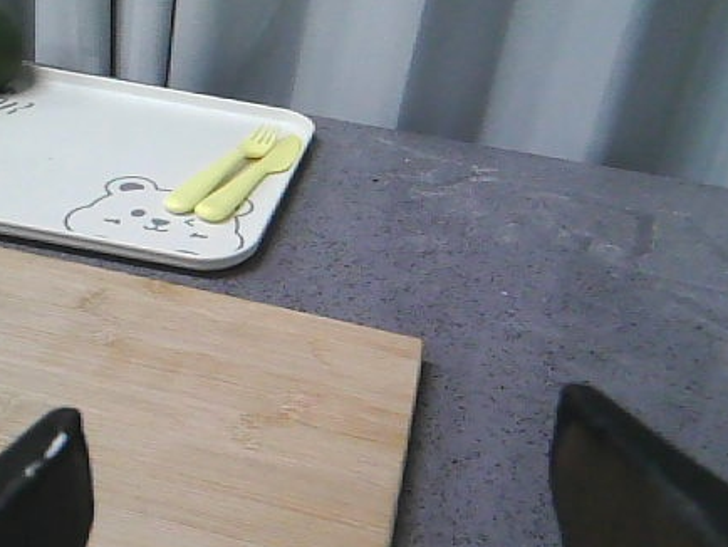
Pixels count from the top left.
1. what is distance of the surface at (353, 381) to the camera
15.6 inches
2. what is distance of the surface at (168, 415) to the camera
14.1 inches
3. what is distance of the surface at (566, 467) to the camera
4.5 inches
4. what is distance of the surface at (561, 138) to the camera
29.7 inches
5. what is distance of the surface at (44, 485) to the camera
3.8 inches
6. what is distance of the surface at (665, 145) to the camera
29.9 inches
